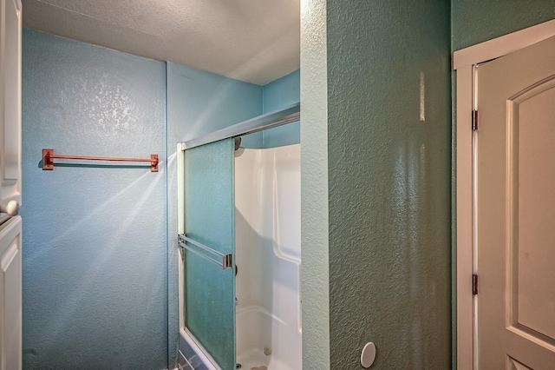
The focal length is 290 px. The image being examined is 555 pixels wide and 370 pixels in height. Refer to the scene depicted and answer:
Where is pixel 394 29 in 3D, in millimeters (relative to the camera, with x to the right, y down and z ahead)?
(429, -569, 1065)

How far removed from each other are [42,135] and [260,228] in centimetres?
167

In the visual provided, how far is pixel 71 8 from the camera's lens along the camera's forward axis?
1545 mm

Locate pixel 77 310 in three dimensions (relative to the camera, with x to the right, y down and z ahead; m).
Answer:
(-1.30, 0.82, 1.88)

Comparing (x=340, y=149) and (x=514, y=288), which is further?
(x=514, y=288)

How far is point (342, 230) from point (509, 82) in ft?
2.87

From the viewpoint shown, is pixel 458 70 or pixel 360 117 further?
pixel 458 70

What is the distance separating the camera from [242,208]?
2.52 m

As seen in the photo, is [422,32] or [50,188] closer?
[422,32]

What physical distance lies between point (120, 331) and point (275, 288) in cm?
115

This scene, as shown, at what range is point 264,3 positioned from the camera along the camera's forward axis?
152 cm

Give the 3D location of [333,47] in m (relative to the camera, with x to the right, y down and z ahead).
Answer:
(0.17, -0.42, 0.88)

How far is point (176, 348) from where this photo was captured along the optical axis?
2201 millimetres

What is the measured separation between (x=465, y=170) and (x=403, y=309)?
2.09 feet

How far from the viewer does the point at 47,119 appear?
5.90 feet

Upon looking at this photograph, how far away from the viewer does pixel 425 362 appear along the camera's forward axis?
1.18 metres

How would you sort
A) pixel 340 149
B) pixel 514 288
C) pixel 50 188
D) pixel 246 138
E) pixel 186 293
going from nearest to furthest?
pixel 340 149 < pixel 514 288 < pixel 50 188 < pixel 186 293 < pixel 246 138

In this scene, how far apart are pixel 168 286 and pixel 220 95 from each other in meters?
1.60

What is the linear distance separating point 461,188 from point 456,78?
1.56 ft

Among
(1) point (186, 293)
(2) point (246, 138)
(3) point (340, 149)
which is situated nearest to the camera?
(3) point (340, 149)

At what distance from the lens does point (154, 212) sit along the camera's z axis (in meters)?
2.16

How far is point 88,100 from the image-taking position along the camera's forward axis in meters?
1.92

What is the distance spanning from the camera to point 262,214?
2.57 m
